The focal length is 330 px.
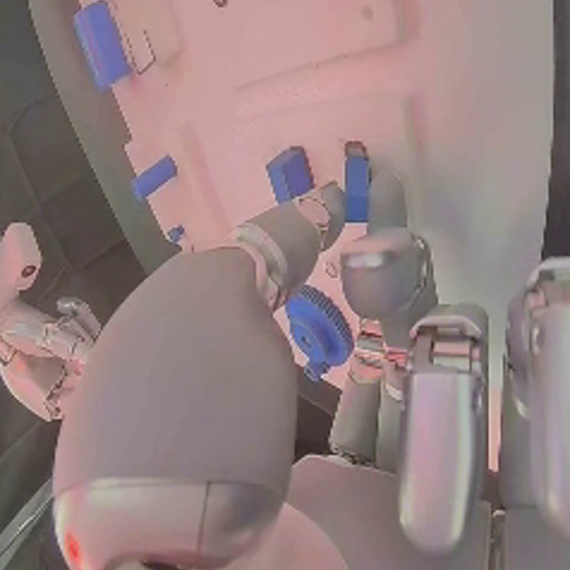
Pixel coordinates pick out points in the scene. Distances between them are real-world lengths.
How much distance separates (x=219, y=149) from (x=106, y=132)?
31.3 centimetres

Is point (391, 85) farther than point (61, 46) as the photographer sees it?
No

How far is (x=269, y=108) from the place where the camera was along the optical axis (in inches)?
6.30

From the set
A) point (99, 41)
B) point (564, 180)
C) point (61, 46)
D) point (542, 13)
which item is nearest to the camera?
point (542, 13)

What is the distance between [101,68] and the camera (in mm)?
230

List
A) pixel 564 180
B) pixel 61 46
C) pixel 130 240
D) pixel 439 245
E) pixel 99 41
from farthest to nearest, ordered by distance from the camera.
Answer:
1. pixel 130 240
2. pixel 61 46
3. pixel 99 41
4. pixel 439 245
5. pixel 564 180

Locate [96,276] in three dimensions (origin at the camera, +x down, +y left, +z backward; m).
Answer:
(-0.021, 0.675, -1.071)

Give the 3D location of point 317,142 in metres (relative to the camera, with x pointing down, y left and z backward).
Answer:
(-0.053, -0.014, -0.143)

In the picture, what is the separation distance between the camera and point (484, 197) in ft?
0.345

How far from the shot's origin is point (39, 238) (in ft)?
2.892

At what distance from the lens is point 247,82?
0.155 m

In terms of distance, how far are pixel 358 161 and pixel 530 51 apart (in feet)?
0.235

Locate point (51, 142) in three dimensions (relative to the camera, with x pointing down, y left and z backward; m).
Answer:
(-0.348, 0.740, -0.850)

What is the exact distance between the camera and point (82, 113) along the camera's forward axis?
468mm

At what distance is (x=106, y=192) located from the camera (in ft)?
2.031

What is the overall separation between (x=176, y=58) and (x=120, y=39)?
80 millimetres

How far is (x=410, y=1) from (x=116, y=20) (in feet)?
0.815

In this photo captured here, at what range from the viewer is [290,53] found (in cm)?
12.5

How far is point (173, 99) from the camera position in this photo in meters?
0.226

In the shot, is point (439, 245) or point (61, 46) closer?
point (439, 245)

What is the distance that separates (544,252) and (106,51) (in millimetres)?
318

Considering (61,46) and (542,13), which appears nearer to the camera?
(542,13)

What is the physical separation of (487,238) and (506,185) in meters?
0.021
